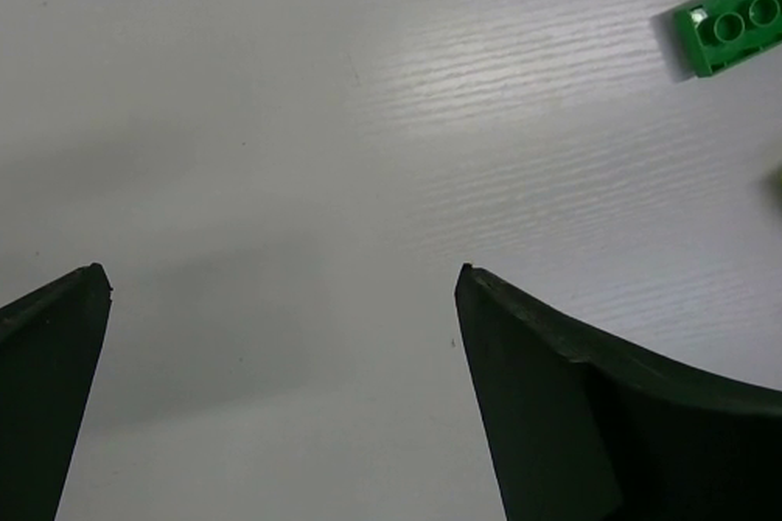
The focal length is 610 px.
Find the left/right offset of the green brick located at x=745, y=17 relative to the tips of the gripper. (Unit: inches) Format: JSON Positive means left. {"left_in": -7.7}
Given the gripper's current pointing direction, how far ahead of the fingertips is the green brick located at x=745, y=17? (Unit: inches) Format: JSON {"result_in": 5.7}
